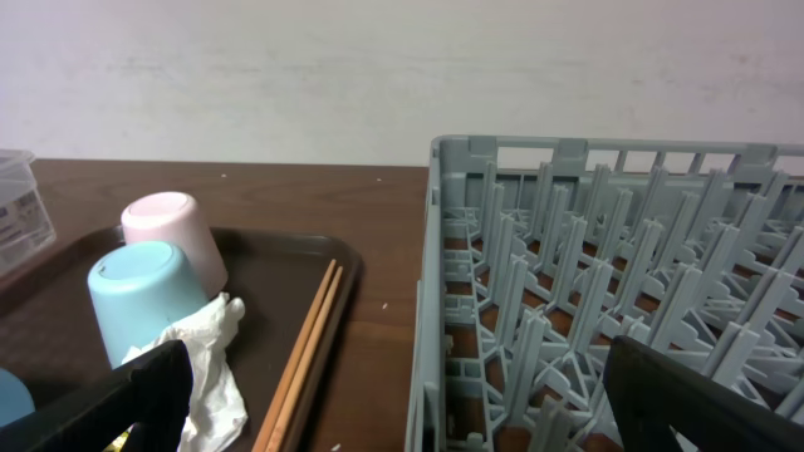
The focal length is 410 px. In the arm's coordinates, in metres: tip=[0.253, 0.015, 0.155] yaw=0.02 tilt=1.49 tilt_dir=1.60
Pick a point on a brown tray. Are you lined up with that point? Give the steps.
Brown tray: pixel (52, 344)
Going straight down, the gripper lands: below the picture
Offset right in the picture ~ -0.273 m
Offset up in the picture ~ 0.157 m
Picture right, in the arm's axes = (cos(yaw), sin(yaw)) = (cos(0.02), sin(0.02)) = (1.000, 0.020)
Picture up, in the arm's axes = (-sin(yaw), cos(yaw)) = (-0.020, 1.000)
Move = offset right * picture right + offset up * picture up = -0.273 * (1.000, 0.020) + 0.157 * (-0.020, 1.000) = (-0.276, 0.152) m
New position = tip + move = (0.253, 0.015) + (-0.276, 0.152) = (-0.023, 0.167) m
Length of the move = sqrt((-0.276)**2 + 0.152**2) = 0.315 m
Lined up (within 0.02 m)? 0.315 >= 0.02, so no
